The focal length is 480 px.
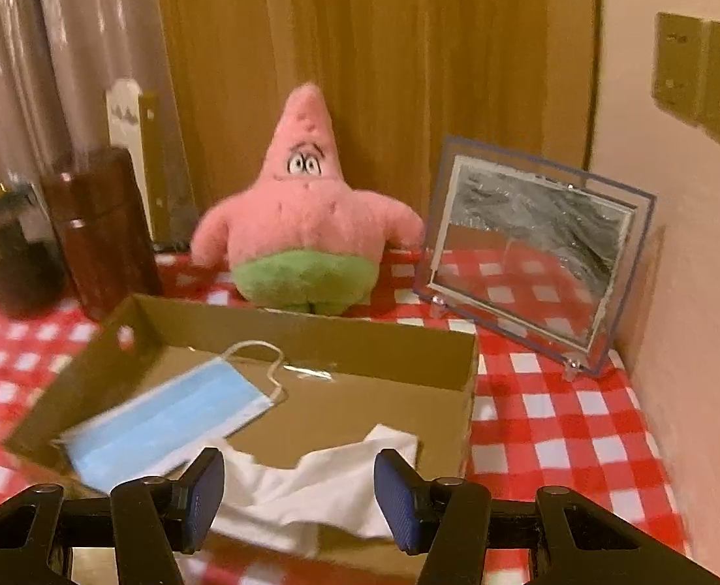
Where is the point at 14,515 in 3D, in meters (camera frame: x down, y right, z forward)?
(0.039, -0.061, 0.064)

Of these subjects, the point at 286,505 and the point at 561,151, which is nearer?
the point at 286,505

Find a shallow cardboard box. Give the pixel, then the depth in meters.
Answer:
(301,335), 0.432 meters

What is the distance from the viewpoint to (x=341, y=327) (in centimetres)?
41.7

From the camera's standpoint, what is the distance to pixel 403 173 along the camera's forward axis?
0.585m

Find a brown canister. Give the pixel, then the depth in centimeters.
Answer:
(102, 231), 47.7 centimeters

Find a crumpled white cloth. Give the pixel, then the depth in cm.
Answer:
(314, 495), 30.7 cm

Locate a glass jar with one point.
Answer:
(10, 251)

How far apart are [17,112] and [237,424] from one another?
5.287 ft

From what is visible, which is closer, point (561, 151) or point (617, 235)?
point (617, 235)

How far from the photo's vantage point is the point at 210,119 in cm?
55.3

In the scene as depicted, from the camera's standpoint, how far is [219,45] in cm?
50.1

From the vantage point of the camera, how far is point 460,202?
485 millimetres

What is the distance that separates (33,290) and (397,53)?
536mm

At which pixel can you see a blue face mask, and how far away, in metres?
(170, 424), 0.390 metres

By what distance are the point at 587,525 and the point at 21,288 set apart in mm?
656

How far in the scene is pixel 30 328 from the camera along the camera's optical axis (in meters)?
0.525

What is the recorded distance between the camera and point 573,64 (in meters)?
0.490

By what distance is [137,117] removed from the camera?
0.979 m

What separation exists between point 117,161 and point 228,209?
136mm

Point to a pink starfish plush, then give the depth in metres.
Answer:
[307,218], 0.459 metres

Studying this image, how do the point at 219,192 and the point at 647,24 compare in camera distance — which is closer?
the point at 647,24

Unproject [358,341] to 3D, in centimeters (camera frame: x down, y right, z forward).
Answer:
(4.2, -0.2, 42.1)
